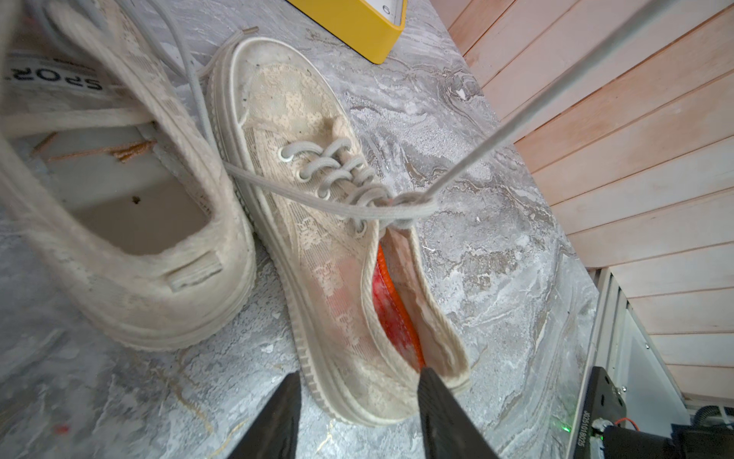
Depth of the surface at column 72, row 445 from the viewer?
Answer: ~11.2 cm
Of the surface at column 414, row 76 and the surface at column 518, row 371, is the latter farther from the camera?
Answer: no
How far does the surface at column 72, row 445 sit from the surface at column 414, row 76?
Answer: ~40.0 cm
Which sits further from the lens, the surface at column 317, row 298 or the surface at column 275, row 352?
Answer: the surface at column 275, row 352
Distance, the surface at column 159, row 373 to the surface at column 275, row 352?
Answer: ~5.8 cm
How far does the camera sit from the surface at column 159, row 373?
Answer: ~13.3 cm
